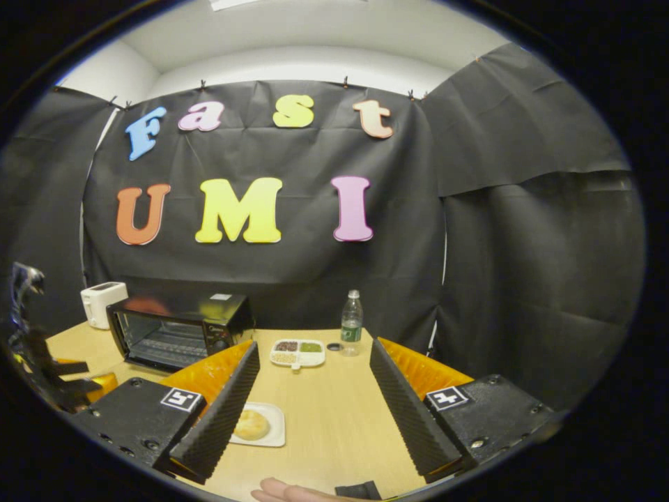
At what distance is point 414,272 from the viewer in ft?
3.021

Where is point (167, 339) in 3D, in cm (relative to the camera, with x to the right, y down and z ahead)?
(-48.8, 30.2, 47.3)

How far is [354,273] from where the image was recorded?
894 mm

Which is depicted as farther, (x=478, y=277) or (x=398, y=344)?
(x=398, y=344)

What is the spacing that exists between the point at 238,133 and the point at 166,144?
0.363 meters

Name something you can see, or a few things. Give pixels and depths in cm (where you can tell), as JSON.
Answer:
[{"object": "bun", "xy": [251, 424]}, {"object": "open oven", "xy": [180, 329], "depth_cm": 54.7}, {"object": "bottle", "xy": [351, 323], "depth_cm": 58.1}, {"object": "bench", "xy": [337, 411], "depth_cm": 34.9}, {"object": "divided dish", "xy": [298, 352], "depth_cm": 59.2}, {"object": "toaster", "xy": [103, 302]}]

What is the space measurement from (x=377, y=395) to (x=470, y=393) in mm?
462

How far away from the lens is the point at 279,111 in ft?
2.798

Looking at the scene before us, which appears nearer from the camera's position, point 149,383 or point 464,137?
point 149,383

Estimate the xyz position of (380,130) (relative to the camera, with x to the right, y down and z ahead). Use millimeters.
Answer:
(239, -657, 913)

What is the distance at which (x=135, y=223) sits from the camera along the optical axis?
2.185ft

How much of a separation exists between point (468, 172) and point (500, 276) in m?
0.472

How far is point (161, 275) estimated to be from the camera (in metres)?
0.722

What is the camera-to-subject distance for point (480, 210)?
0.703m

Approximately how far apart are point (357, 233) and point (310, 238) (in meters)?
0.190

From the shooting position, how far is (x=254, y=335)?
700 millimetres

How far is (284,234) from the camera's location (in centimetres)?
85.4

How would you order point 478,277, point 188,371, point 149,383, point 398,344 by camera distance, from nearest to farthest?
point 149,383 → point 188,371 → point 478,277 → point 398,344
